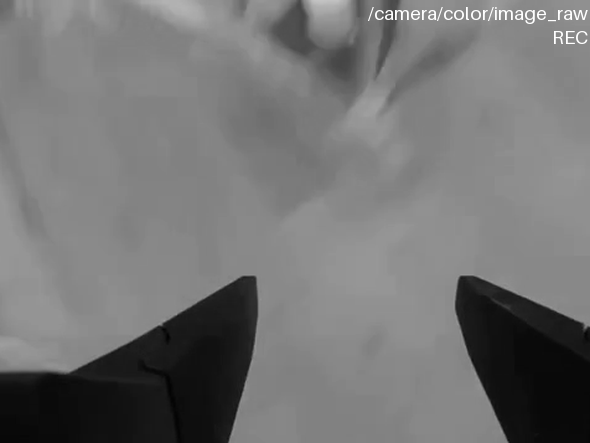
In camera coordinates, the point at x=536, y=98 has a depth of 247 mm.
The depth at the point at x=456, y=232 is 235 mm.
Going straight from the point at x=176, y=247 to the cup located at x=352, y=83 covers 160 mm.
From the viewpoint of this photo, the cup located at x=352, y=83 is 273 mm away.
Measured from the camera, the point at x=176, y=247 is 264 mm away.
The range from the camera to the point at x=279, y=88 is 282 mm.
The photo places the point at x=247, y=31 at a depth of 299 mm.
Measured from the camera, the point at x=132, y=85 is 304 mm away.
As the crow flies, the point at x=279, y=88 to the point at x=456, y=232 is 153 mm.
